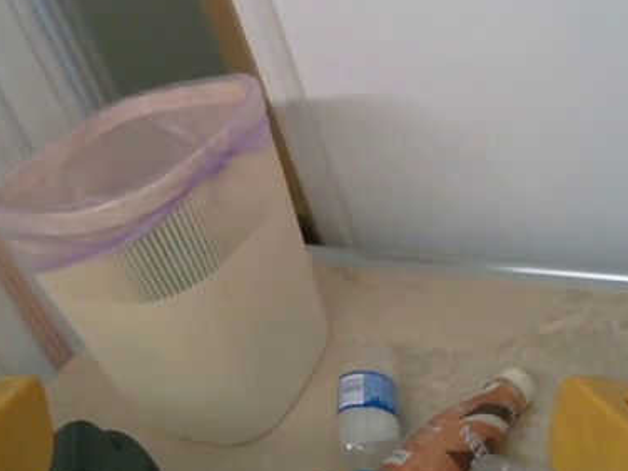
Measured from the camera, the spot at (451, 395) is 646 millimeters away.
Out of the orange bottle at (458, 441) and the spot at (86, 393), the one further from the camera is the spot at (86, 393).
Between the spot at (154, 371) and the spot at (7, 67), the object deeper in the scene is the spot at (7, 67).
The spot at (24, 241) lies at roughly 568 millimeters from the camera.
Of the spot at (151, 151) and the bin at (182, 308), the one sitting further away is the spot at (151, 151).
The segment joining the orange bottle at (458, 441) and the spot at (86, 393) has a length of 493 millimeters.
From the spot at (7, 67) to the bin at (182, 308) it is 503 millimeters.
